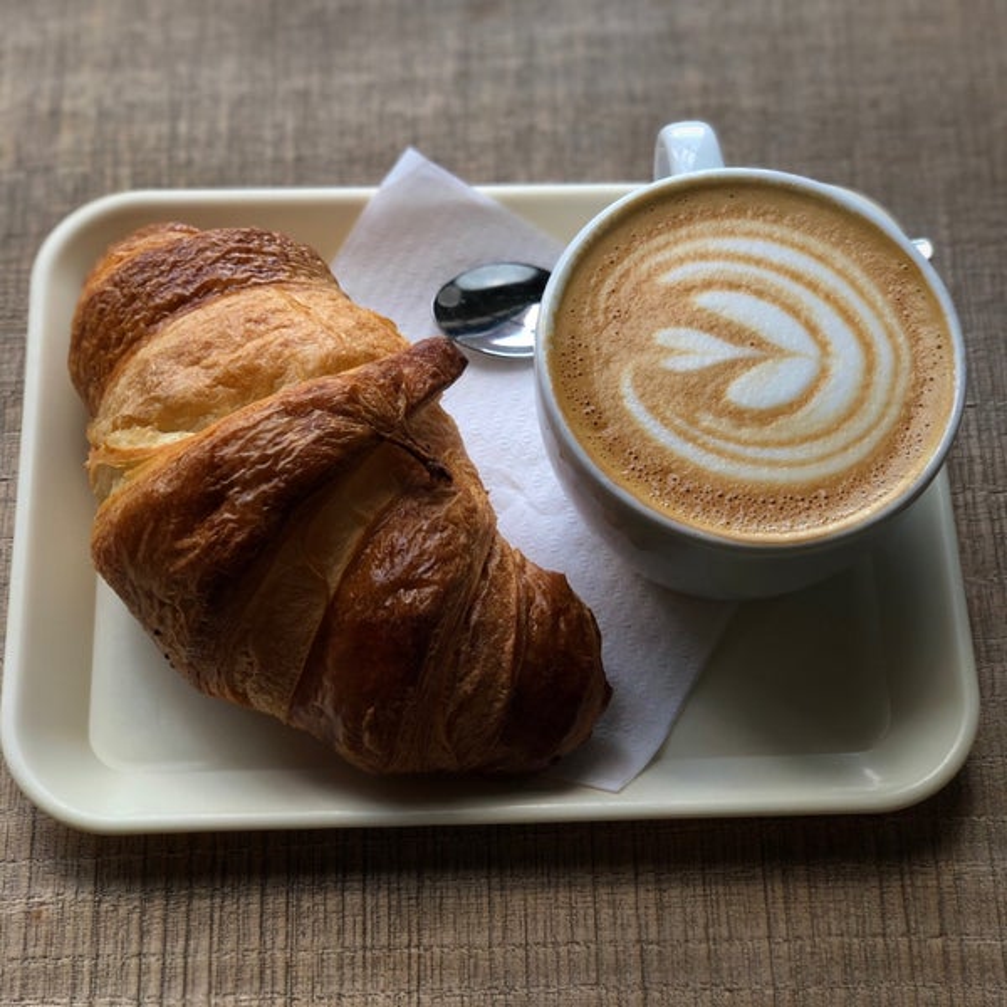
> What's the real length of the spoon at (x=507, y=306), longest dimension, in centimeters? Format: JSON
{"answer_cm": 12.9}
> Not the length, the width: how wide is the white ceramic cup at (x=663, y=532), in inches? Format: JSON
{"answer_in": 3.7}
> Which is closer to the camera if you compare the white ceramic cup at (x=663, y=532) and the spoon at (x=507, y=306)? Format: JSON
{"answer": "white ceramic cup"}
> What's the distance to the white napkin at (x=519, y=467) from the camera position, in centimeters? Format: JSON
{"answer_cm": 47.4}
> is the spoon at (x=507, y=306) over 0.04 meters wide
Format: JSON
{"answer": false}
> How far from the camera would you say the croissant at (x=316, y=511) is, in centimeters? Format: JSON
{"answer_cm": 41.7}
